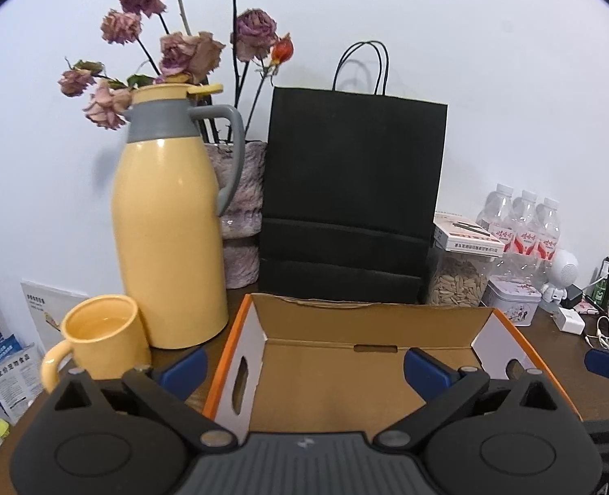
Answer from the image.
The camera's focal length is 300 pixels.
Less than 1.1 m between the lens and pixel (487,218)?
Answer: yes
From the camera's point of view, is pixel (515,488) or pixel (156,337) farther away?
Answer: Pixel (156,337) is deeper.
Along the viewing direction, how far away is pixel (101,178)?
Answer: I'd estimate 0.586 m.
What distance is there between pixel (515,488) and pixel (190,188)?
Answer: 0.338 m or so.
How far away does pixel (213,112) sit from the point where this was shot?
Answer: About 0.295 m from the camera.
